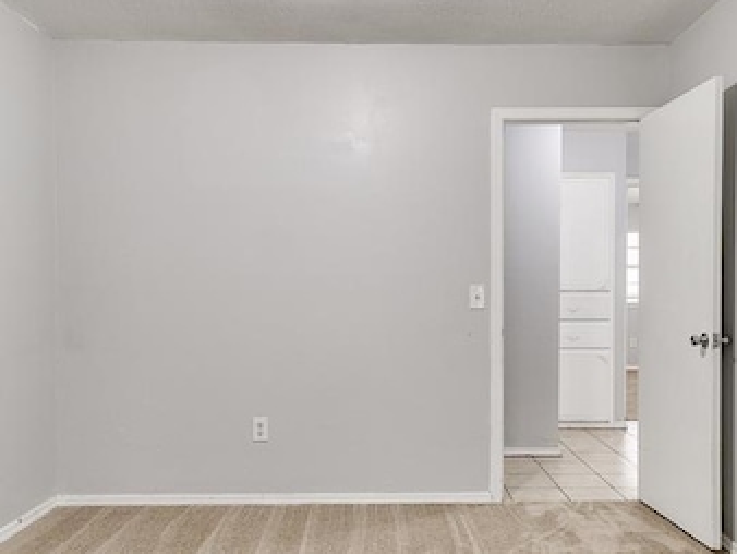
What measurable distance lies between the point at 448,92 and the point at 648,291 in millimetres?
1438

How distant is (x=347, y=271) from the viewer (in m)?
3.74

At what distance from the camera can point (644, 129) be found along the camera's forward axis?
12.0 feet

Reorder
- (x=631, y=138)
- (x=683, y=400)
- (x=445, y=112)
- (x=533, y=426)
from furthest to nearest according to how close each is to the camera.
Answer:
(x=631, y=138) → (x=533, y=426) → (x=445, y=112) → (x=683, y=400)

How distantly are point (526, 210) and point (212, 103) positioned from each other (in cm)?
226

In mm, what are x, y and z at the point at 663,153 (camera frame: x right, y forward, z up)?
(1393, 3452, 576)

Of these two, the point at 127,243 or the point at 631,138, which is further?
the point at 631,138

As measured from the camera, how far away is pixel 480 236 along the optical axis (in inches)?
149

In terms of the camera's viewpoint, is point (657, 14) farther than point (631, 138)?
No

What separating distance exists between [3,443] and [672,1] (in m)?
3.57

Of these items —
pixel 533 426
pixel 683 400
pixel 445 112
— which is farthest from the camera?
pixel 533 426

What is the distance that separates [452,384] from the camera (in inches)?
148

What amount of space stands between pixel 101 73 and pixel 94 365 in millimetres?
1520

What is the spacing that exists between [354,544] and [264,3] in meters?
2.43

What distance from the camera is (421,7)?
3.29 m

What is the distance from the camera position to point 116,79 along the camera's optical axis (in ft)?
12.2

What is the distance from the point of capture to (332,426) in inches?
146

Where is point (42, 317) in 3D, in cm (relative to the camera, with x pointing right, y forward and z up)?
(-165, 354, -21)

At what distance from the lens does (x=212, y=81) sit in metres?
3.74

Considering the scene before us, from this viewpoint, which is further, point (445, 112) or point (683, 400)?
point (445, 112)

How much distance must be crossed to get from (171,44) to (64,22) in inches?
20.4

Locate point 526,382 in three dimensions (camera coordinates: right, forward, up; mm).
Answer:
(1074, 4877, -731)

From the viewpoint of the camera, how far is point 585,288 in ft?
20.1
